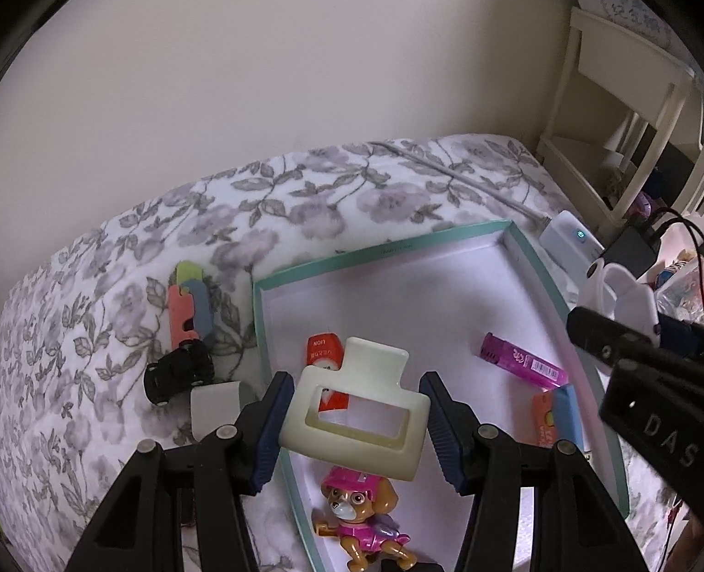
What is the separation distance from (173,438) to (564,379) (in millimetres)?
317

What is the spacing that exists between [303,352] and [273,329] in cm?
3.1

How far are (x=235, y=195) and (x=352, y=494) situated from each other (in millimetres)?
324

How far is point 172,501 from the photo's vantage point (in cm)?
4.9

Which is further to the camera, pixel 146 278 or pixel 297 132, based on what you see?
pixel 297 132

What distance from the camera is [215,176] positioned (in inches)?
13.38

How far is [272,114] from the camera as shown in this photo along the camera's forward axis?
1.027 feet

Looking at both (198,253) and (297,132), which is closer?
(198,253)

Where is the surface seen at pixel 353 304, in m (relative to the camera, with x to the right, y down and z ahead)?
(0.001, 0.015, 0.221)

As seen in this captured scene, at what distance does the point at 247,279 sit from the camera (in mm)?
244

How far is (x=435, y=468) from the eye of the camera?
0.152m

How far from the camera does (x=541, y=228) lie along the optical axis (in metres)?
0.256

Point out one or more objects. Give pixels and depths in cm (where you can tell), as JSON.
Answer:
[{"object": "shallow teal-rimmed box tray", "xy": [383, 252], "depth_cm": 22.1}, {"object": "orange-red tube", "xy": [322, 351], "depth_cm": 18.2}, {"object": "magenta stick", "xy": [523, 362], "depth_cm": 17.3}, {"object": "black toy car", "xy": [179, 372], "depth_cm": 17.6}, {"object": "grey floral cloth", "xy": [310, 197], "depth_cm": 29.3}, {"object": "white watch band", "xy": [626, 298]}]

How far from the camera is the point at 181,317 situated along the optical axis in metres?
0.207

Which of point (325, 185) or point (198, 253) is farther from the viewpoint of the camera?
point (325, 185)

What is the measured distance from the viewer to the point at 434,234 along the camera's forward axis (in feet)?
0.722

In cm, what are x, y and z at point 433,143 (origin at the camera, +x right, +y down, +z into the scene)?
(11.1, -19.6, 34.0)
